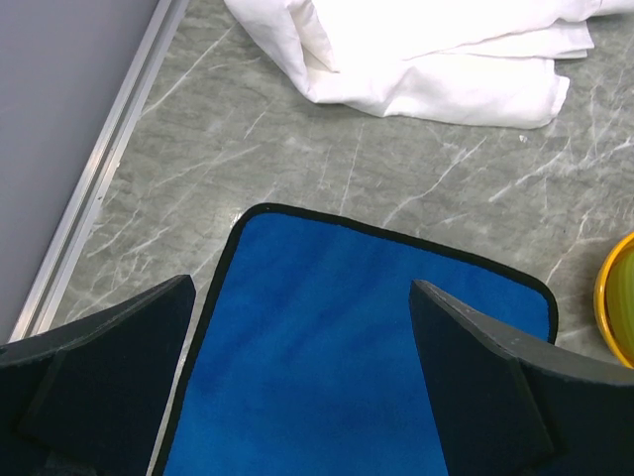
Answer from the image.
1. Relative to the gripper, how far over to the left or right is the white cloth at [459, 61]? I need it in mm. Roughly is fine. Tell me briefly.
127mm right, approximately.
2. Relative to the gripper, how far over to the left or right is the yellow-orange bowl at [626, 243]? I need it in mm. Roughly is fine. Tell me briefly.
232mm right, approximately.
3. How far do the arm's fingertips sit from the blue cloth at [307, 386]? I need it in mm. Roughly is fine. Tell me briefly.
Estimated at 183mm.
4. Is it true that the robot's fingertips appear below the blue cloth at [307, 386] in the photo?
No.
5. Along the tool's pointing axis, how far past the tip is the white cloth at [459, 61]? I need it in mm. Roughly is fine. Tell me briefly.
Roughly 252mm ahead of the tips.
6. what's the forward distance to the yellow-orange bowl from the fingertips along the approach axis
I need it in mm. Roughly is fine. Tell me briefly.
Looks like 99mm.
